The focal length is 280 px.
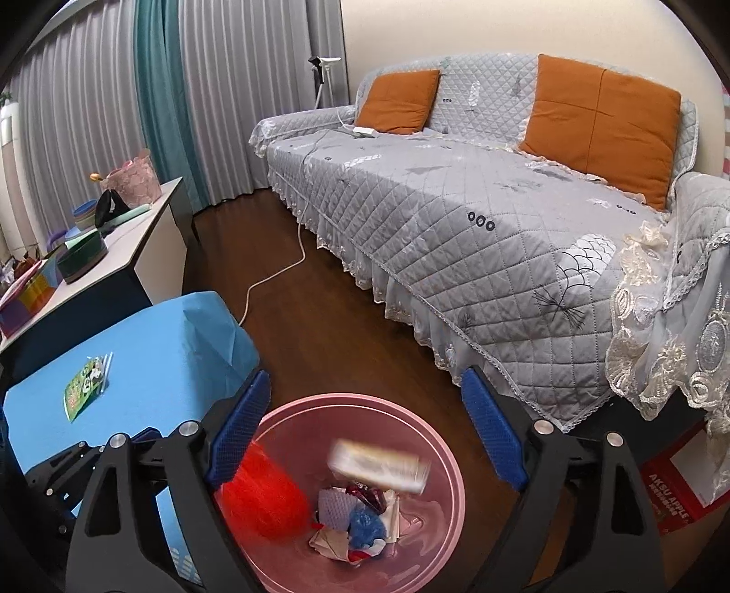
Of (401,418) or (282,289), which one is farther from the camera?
(282,289)

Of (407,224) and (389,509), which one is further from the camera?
(407,224)

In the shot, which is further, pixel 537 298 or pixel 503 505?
pixel 503 505

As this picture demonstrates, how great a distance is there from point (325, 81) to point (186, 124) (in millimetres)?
1110

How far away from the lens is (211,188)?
1.86 metres

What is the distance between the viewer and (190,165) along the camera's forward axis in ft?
5.46

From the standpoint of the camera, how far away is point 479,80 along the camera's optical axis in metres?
0.82

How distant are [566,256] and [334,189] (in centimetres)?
63.2

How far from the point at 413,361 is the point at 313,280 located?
1.622ft

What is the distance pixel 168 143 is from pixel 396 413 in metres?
2.26

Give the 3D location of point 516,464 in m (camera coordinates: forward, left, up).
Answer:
(0.060, -0.042, -0.046)

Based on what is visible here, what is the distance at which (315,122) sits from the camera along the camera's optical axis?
60.35 inches

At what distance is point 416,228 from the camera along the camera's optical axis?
488 millimetres

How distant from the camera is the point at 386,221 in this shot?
57.4cm

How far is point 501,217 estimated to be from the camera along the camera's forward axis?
337mm

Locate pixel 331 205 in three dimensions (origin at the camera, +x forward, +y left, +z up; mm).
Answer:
(806, 102, 282)

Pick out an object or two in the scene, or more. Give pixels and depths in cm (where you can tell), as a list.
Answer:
- pink bin [450,461]: 23.3 cm
- blue table [173,346]: 34.2 cm
- green wrapper [84,386]
- tissue pack [378,465]
- red plastic bag [262,497]

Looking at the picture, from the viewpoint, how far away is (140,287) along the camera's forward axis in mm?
408
